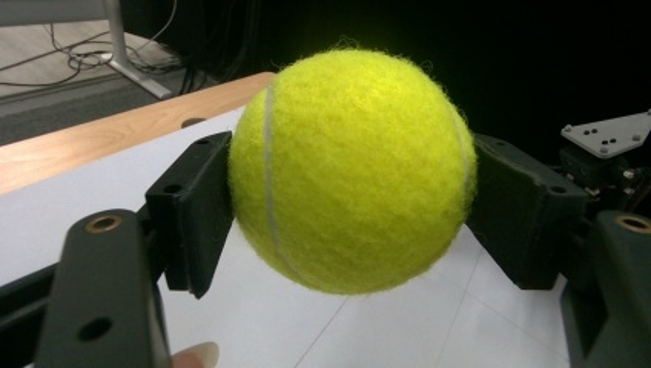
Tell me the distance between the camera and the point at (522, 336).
1.1 feet
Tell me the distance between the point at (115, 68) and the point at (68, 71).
0.7 feet
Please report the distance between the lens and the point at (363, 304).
1.0 feet
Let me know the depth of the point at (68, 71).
5.6 feet
